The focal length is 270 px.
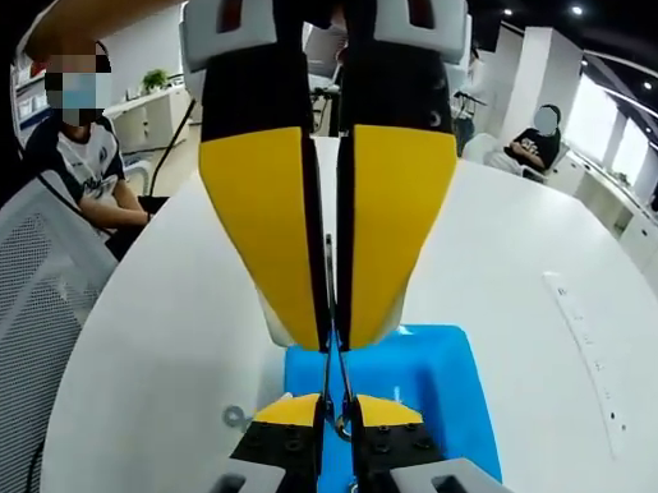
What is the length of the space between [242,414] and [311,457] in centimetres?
12.9

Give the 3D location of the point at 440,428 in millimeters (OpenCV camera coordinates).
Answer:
(80, 129, 150)

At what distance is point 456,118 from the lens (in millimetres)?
1908

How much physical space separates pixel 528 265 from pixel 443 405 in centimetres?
28.1

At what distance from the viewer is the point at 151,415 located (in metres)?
0.141

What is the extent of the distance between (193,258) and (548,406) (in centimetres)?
40.2

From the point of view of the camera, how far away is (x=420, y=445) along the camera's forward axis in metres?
0.060

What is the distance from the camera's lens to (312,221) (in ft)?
0.173

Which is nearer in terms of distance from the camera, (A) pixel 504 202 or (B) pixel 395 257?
(B) pixel 395 257

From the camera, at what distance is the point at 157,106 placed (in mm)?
2379

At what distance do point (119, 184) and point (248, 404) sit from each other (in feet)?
2.782

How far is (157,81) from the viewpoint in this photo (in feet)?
8.059

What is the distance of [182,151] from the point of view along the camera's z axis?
2.580 meters

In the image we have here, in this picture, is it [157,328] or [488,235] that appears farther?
[488,235]

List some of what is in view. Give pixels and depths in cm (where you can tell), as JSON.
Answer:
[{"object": "thin metal tweezers", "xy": [330, 267]}, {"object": "mesh chair", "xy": [7, 309]}, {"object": "container", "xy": [441, 372], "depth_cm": 17.3}]

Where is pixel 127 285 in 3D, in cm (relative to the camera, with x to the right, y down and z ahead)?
(-22.3, 3.6, 23.5)

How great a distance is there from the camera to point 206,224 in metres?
0.327

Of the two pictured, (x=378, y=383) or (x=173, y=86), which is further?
(x=173, y=86)
